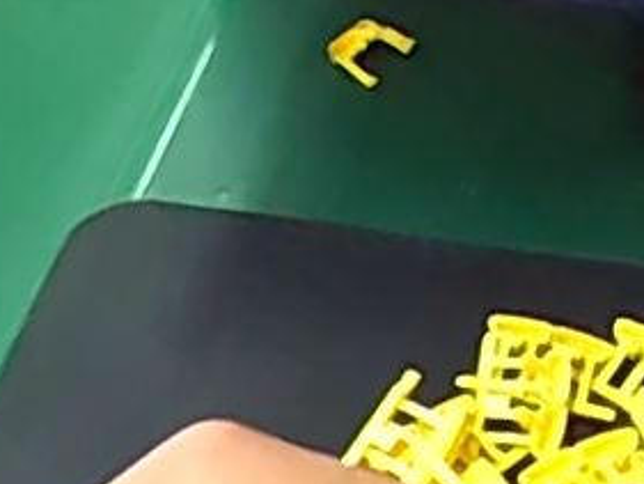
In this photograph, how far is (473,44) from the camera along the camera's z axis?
0.494m

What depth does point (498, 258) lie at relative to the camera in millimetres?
421

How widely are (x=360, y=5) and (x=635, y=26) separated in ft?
0.354

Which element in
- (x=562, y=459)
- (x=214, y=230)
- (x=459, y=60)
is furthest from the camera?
(x=459, y=60)

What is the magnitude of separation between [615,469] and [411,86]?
19.0 centimetres

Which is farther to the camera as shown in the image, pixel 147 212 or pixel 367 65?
pixel 367 65

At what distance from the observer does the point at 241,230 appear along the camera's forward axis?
441 millimetres

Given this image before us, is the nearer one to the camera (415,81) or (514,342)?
(514,342)

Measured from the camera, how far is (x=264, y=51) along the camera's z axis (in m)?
0.514

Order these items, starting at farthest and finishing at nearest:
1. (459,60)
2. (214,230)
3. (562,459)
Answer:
(459,60) → (214,230) → (562,459)

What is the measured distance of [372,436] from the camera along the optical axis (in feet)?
1.180

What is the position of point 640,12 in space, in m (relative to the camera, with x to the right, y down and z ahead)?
(0.124, -0.090, 0.508)

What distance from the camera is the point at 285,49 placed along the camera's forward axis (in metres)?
0.513

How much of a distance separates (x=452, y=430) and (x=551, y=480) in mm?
29

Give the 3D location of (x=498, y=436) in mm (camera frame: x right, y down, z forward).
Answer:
(49, 54, 365)

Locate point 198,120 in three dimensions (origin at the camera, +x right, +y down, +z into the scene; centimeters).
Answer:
(-4.8, -4.7, 49.5)

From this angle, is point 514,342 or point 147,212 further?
point 147,212

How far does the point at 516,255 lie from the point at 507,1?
13.3cm

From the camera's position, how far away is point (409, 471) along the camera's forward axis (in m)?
0.351

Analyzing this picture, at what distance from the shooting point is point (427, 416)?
0.360 meters

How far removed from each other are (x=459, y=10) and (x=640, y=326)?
172 mm

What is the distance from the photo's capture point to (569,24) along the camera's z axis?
1.631ft

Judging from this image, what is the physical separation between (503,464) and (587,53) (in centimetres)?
18.8
